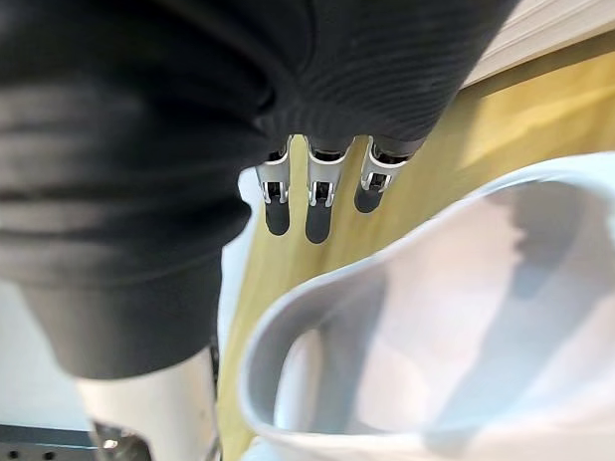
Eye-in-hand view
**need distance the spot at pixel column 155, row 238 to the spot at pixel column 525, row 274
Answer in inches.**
Going straight from the spot at pixel column 155, row 238 to the spot at pixel column 525, row 274 covers 5.2 inches.

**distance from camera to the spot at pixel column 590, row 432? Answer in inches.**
The estimated depth of the spot at pixel column 590, row 432 from the camera is 3.2 inches.

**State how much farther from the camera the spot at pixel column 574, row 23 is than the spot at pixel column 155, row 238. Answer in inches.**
How much farther the spot at pixel column 574, row 23 is than the spot at pixel column 155, row 238 from the camera: 1.4 inches.

